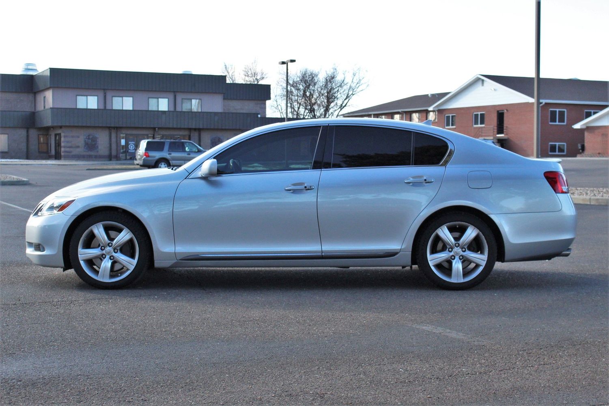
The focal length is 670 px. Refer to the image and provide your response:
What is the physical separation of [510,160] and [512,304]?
1444 millimetres

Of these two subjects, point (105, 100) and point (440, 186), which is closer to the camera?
point (440, 186)

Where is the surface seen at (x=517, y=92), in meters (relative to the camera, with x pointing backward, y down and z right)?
(-60.59, -9.98, 19.33)

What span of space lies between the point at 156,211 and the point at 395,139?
2.40 meters

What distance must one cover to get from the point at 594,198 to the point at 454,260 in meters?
11.4

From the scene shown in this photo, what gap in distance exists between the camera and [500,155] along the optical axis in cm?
653

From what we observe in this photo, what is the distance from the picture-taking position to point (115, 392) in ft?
12.2

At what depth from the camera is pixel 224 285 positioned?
6.69m

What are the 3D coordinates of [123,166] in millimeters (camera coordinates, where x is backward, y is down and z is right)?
(-41062, -2229, -11084)

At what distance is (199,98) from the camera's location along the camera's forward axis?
58.4 meters

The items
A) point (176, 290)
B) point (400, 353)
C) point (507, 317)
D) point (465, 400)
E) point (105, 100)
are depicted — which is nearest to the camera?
point (465, 400)

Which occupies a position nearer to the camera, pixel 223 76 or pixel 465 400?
pixel 465 400

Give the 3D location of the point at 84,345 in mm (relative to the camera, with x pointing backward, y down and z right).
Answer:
(-4594, 979, -1513)

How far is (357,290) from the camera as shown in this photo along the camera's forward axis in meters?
6.54

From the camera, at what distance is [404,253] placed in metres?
6.37

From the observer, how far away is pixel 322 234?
6301 mm

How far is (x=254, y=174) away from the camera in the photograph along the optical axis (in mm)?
6379

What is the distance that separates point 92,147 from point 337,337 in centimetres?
5306

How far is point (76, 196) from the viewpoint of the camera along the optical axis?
638 cm

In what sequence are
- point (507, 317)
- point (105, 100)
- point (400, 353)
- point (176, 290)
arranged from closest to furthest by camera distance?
point (400, 353) → point (507, 317) → point (176, 290) → point (105, 100)

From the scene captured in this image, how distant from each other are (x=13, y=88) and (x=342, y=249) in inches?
2303

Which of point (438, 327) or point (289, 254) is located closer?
point (438, 327)

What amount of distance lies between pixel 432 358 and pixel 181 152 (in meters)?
33.4
